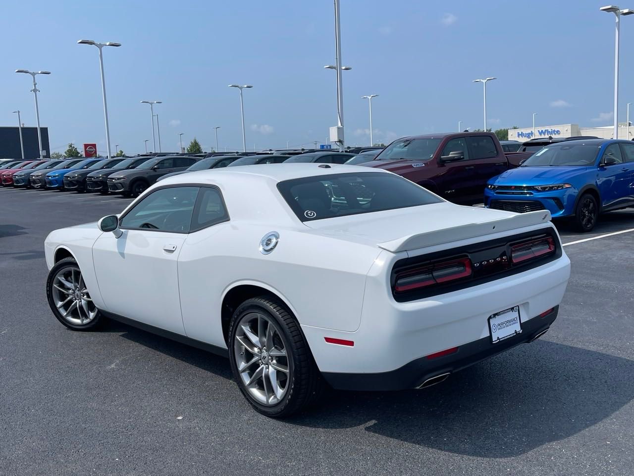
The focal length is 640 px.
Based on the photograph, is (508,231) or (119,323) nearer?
(508,231)

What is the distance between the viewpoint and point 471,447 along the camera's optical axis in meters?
3.50

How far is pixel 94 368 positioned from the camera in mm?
4996

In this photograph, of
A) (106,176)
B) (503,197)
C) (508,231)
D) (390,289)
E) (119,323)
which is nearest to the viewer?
(390,289)

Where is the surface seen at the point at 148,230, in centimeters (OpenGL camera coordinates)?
(-131, 6, -498)

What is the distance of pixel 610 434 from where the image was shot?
3617 millimetres

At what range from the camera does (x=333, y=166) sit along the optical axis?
5188 millimetres

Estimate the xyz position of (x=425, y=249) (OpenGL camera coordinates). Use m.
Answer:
(0.59, -0.06, -3.50)

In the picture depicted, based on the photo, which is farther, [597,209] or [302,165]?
[597,209]

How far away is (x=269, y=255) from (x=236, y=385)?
4.00 ft

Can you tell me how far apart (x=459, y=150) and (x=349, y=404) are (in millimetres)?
10201

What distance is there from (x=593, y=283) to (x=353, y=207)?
413 cm

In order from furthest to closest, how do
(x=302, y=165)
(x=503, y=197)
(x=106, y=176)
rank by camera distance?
(x=106, y=176)
(x=503, y=197)
(x=302, y=165)

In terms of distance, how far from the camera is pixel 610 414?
3.88 m

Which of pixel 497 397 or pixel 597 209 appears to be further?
pixel 597 209

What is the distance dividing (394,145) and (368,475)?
11572 millimetres

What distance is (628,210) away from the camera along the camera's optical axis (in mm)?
14852

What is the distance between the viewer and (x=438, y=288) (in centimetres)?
354

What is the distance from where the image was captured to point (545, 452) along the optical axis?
342 cm

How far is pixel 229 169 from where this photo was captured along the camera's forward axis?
5.01 metres

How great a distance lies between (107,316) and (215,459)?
2.50 meters

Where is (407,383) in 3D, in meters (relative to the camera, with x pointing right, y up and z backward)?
(0.49, -0.79, -3.47)

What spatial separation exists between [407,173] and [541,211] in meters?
8.17
